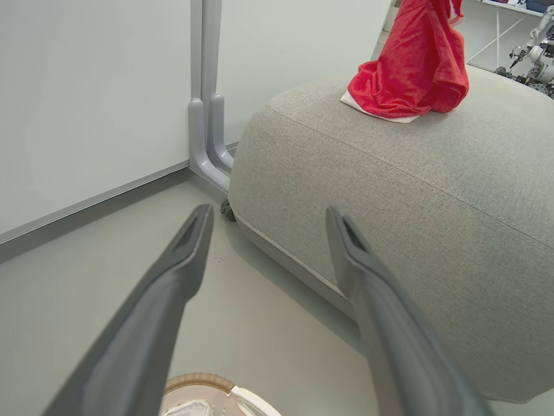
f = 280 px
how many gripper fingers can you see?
Two gripper fingers are visible.

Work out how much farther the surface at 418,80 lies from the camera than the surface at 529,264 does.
3.2 inches.

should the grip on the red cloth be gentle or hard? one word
Gentle

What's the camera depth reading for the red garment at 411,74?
15.1 inches.

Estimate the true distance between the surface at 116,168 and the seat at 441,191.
22.5 inches.

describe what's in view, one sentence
A gripper points toward a grey upholstered piece of furniture with a red cloth on top, next to white panels on a grey floor, with part of a round object at the bottom edge.

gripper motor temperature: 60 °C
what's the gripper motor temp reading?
The gripper motor temperature reads 60 °C.

